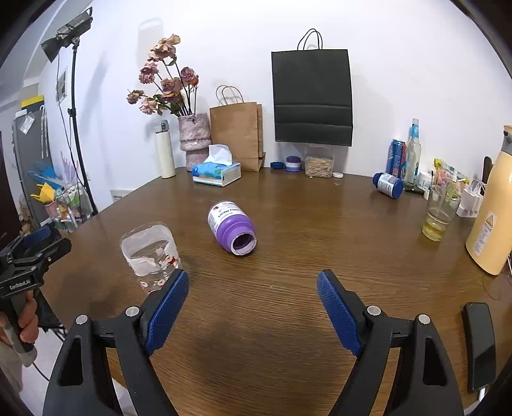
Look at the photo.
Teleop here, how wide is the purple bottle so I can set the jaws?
6cm
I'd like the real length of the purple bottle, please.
10cm
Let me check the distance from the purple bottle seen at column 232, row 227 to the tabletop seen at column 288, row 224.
15cm
